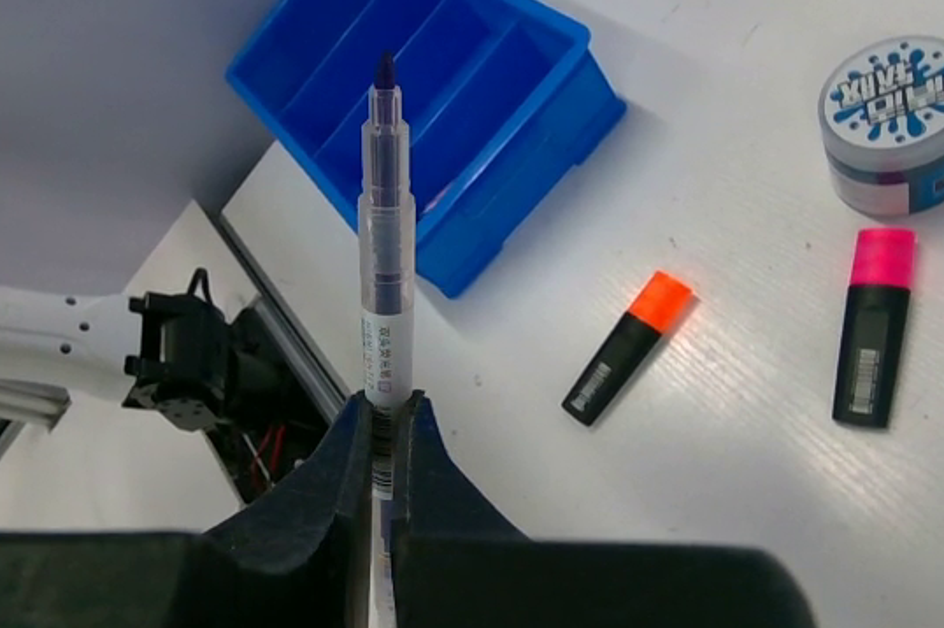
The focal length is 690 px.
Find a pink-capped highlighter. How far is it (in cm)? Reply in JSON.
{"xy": [879, 290], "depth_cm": 35.1}
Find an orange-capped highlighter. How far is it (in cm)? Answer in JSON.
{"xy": [660, 304], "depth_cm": 41.8}
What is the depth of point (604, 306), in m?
0.455
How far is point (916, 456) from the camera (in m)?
0.333
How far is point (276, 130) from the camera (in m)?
0.586
